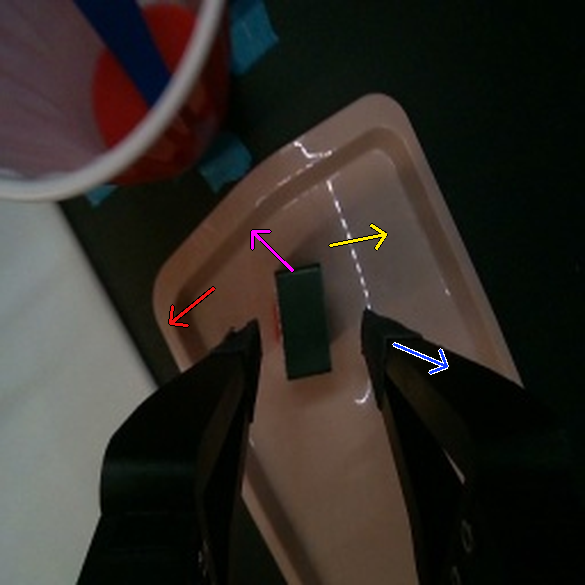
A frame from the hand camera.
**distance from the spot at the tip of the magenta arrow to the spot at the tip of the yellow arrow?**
3.1 inches

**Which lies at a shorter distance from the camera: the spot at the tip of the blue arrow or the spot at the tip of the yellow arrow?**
The spot at the tip of the blue arrow is nearer.

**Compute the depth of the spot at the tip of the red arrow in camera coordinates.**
About 8.1 inches.

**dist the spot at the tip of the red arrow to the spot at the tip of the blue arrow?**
They're about 6.2 inches apart.

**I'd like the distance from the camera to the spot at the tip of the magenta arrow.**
The spot at the tip of the magenta arrow sits about 8.4 inches away.

